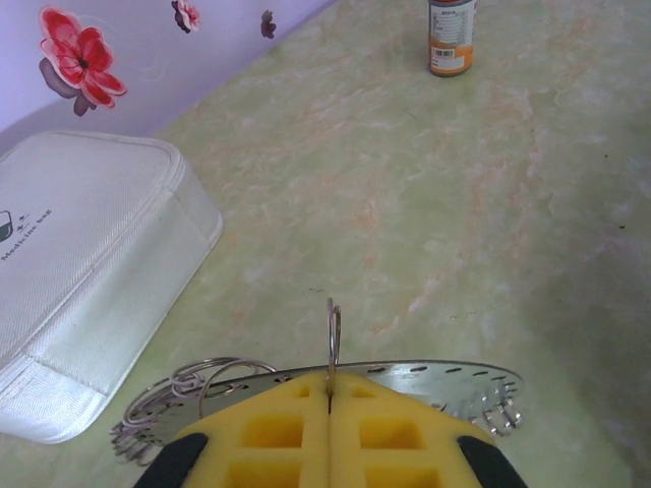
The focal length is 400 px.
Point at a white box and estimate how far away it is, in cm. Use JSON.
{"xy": [112, 223], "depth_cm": 31.5}
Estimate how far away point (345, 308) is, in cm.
32.6
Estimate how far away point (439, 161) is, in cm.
40.7
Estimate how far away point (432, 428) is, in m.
0.066
